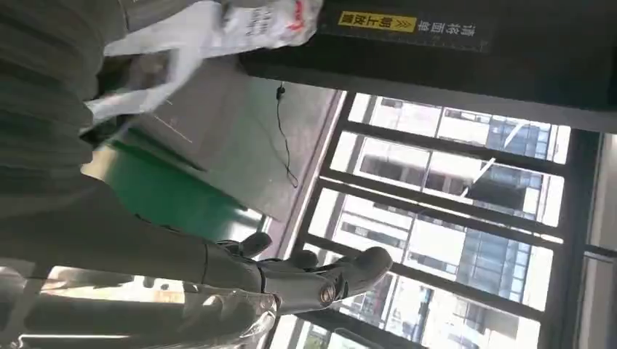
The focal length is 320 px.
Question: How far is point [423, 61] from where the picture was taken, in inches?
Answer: The depth is 13.4 in.

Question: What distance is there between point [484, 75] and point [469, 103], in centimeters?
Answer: Roughly 3.0 cm.

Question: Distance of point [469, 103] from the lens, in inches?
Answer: 13.1 in from the camera.

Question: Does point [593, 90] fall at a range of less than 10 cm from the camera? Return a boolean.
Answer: false

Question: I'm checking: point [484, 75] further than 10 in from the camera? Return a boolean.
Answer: true

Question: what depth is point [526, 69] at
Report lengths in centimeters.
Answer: Depth: 30.4 cm.

